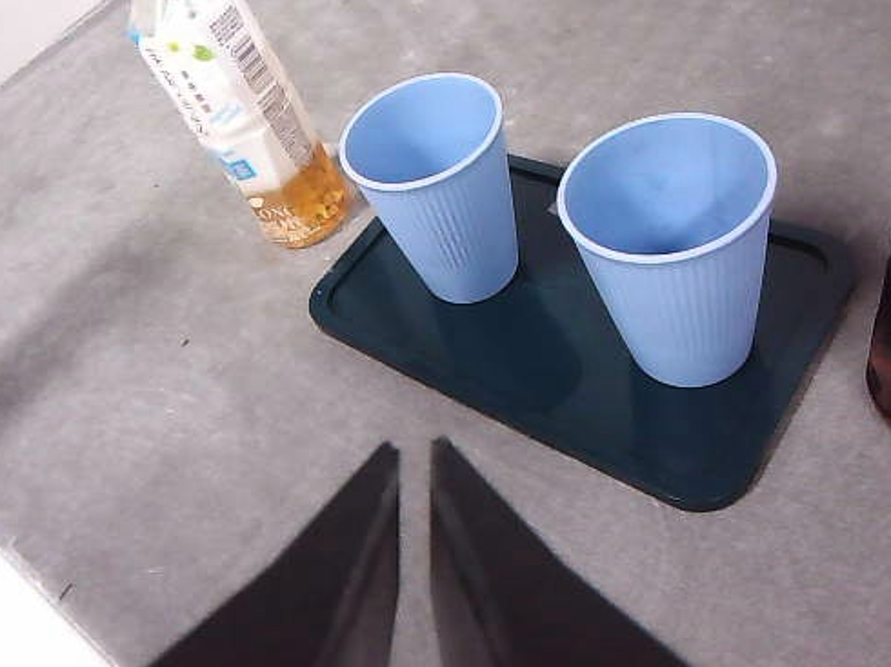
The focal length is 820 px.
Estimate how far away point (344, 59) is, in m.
0.663
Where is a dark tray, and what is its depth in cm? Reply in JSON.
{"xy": [535, 357], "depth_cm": 42.1}
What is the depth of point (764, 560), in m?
0.331
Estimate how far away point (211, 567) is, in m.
0.408
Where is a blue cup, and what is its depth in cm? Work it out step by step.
Pixel: (422, 148)
Edge pixels: (414, 78), (440, 296)
Size in pixels = sqrt((440 - 414)^2 + (296 - 78)^2) = 220 px
Physical size ≈ 11.9 cm
Depth = focal length * physical size / size in pixels = 820 * 11.9 / 220 = 44.4 cm
